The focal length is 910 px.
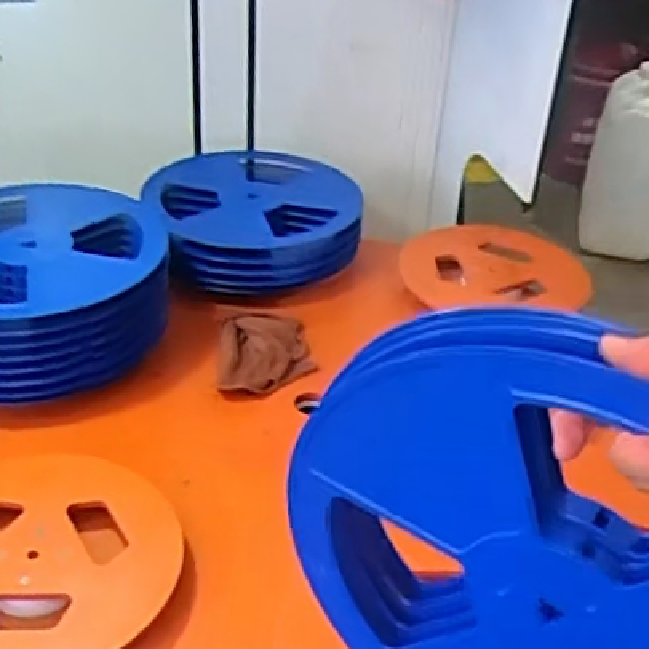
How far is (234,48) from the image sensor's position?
4.829 feet

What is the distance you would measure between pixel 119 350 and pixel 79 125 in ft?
1.724

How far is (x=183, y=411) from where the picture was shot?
1063 millimetres

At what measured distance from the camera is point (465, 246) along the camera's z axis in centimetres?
141.5

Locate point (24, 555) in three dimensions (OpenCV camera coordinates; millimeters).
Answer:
(-283, 218, 855)

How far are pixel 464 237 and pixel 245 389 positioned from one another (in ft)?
1.609

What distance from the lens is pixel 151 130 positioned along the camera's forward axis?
1507 millimetres

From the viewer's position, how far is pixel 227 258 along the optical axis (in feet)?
4.162

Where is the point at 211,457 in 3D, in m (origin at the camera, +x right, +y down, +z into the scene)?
(-0.126, 0.149, 1.014)

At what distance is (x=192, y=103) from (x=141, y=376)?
53.8 centimetres

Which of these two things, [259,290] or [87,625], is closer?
[87,625]

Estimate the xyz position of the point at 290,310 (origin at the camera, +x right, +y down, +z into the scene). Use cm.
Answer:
(-4.9, -1.9, 128.7)

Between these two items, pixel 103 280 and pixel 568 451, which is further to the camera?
pixel 103 280

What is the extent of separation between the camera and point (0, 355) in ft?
3.375

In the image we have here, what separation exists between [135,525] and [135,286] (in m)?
0.314

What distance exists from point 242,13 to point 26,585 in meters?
0.966

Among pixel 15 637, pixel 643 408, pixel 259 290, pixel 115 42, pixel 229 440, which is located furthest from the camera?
pixel 115 42

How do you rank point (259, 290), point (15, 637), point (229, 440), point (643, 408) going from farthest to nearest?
1. point (259, 290)
2. point (229, 440)
3. point (15, 637)
4. point (643, 408)

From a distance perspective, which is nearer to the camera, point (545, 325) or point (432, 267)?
point (545, 325)

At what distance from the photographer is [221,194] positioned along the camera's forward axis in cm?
139.4

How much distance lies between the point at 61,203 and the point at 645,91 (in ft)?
5.856

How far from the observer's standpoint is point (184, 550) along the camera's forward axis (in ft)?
2.945

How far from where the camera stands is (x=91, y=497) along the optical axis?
0.920 meters
